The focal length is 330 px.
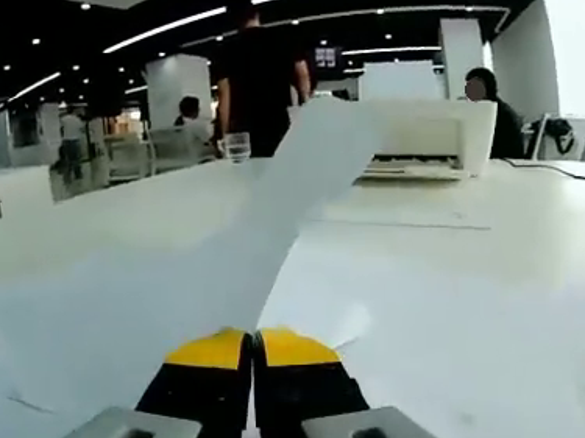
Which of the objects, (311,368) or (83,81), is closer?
(311,368)

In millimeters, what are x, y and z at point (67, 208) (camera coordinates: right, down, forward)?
(-407, -10, 500)

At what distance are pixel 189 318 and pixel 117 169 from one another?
144.21 inches

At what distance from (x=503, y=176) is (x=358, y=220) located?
412 mm

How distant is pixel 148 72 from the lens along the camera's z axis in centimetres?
450.8

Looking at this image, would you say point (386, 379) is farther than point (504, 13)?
No

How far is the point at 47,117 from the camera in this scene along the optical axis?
147.92 inches

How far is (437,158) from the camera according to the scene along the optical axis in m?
0.623

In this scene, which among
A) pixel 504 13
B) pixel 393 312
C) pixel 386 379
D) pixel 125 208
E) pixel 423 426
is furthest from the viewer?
pixel 504 13

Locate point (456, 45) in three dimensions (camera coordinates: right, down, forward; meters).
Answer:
(2.794, -2.701, 4.367)

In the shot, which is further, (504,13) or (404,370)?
(504,13)

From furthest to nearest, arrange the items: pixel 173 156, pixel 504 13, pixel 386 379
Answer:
1. pixel 504 13
2. pixel 173 156
3. pixel 386 379

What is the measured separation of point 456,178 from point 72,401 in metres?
0.603

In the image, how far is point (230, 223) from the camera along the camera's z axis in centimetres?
39.4

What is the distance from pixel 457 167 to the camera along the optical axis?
597mm

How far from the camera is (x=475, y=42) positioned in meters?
4.265

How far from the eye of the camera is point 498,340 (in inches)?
5.85

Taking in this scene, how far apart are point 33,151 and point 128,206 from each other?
3211 mm

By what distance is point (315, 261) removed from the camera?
10.88 inches

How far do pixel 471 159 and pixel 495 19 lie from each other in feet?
18.430

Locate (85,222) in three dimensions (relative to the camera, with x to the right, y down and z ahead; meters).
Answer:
(-0.298, 0.011, 0.409)

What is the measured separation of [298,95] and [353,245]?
1.618m

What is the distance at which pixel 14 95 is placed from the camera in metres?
3.563
